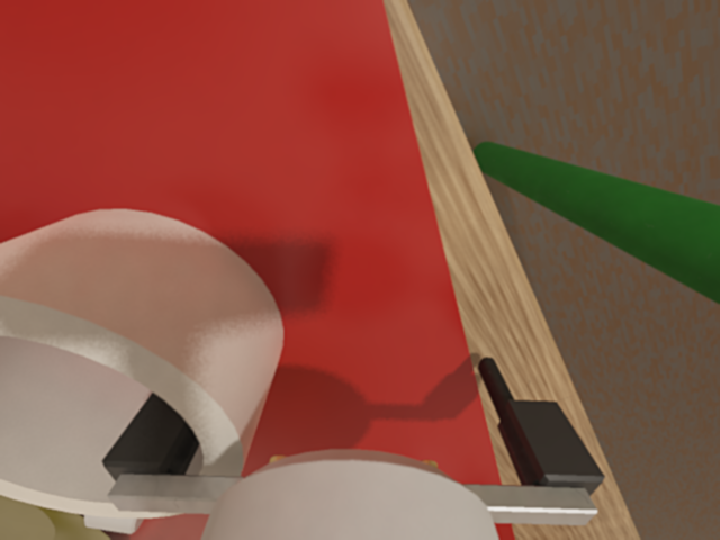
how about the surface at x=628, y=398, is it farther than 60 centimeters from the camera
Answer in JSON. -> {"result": true}
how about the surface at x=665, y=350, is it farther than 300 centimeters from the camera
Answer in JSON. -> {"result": false}
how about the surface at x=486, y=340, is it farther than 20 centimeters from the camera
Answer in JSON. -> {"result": false}
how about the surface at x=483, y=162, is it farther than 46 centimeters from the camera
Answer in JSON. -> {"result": true}
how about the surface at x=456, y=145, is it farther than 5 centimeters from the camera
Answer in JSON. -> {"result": true}
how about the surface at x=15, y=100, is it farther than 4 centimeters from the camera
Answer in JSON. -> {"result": true}
